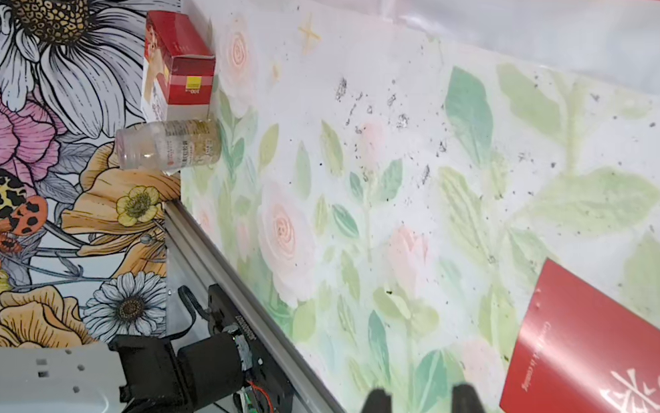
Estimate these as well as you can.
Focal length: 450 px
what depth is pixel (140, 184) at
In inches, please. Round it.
The estimated depth of pixel (140, 184) from the camera is 29 in.
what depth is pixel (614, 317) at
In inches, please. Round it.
The estimated depth of pixel (614, 317) from the camera is 7 in.
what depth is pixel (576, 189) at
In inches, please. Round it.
The estimated depth of pixel (576, 189) from the camera is 8 in.
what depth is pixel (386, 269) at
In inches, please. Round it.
The estimated depth of pixel (386, 269) from the camera is 13 in.
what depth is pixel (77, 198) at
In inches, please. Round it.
The estimated depth of pixel (77, 198) from the camera is 27 in.
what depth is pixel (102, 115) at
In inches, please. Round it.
The estimated depth of pixel (102, 115) from the camera is 26 in.
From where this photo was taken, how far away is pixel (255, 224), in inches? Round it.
Pixel (255, 224) appears at a camera distance of 20 in.
